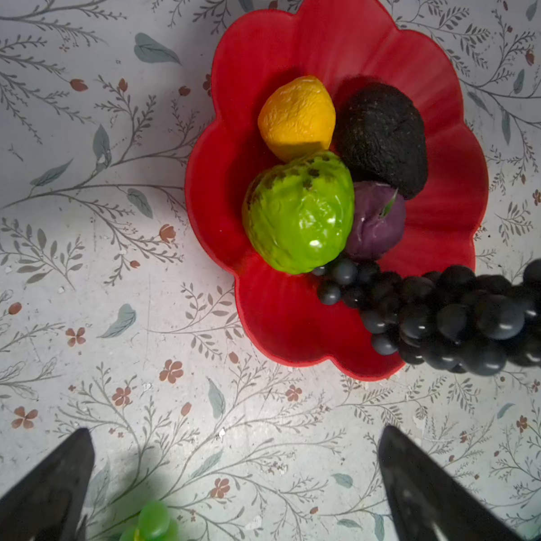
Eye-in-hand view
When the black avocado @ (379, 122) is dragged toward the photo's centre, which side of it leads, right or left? left
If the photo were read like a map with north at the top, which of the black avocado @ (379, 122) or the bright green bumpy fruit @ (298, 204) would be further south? the bright green bumpy fruit
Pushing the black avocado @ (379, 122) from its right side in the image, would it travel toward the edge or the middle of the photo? the middle
